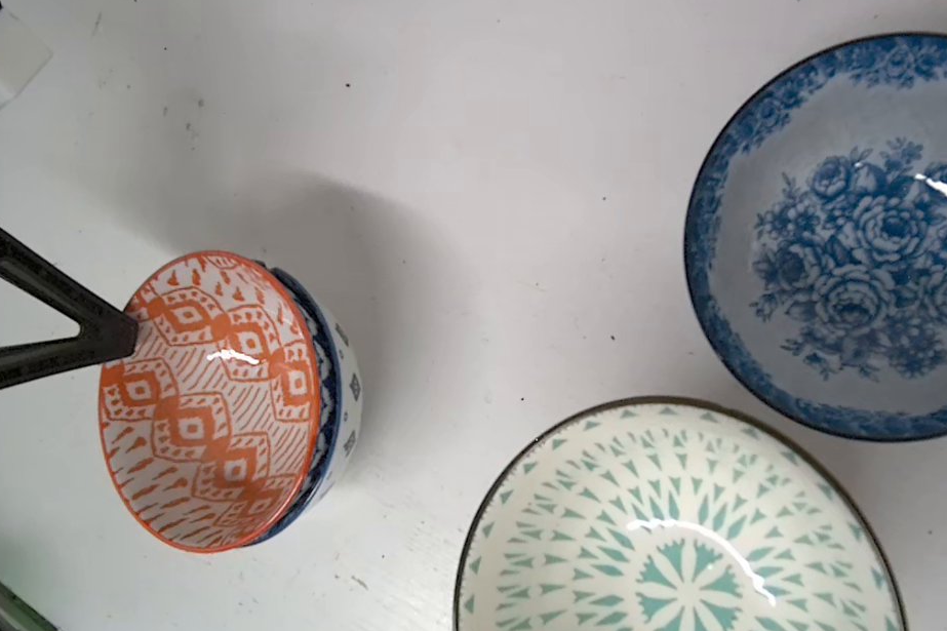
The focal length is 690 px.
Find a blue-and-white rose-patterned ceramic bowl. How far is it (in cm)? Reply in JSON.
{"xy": [903, 203], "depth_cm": 24.7}
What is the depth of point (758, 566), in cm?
21.4
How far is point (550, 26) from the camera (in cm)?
31.6
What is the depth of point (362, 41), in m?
0.355
